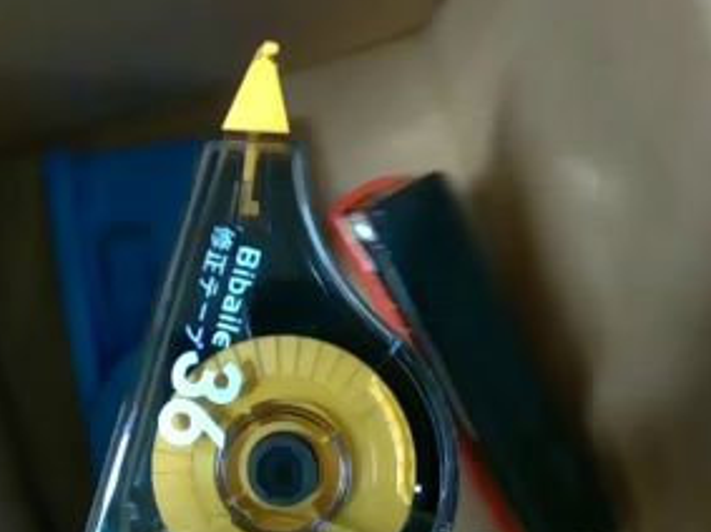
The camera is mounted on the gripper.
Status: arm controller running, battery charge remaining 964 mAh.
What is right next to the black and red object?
The correction tape dispenser.
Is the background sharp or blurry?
It's blurry.
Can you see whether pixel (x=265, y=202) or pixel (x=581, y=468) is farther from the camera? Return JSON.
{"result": "pixel (x=581, y=468)"}
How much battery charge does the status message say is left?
The status message says 964 mAh of charge remains.
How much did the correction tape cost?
Can't tell from the photo.
